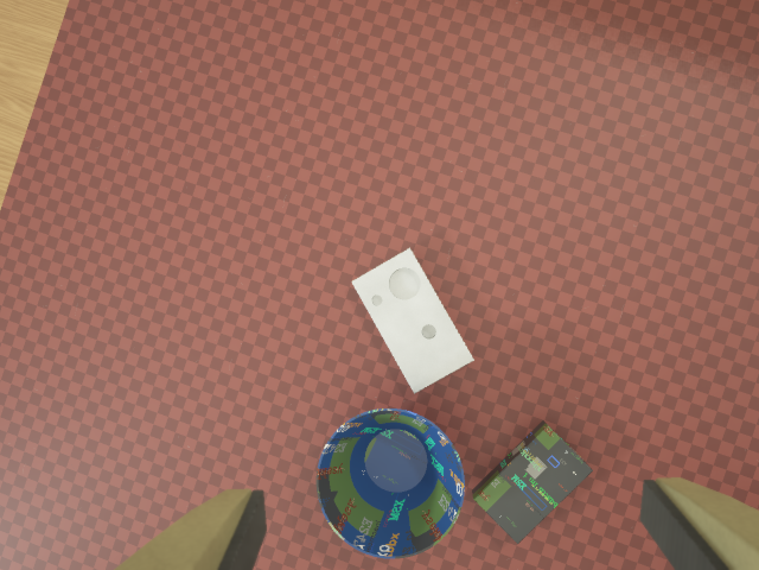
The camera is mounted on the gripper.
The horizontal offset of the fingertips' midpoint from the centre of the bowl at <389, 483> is 11 cm.
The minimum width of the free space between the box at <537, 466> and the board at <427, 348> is 8 cm.
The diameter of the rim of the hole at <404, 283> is 3 cm.
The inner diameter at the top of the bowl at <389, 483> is 11 cm.
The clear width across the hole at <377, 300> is 1 cm.
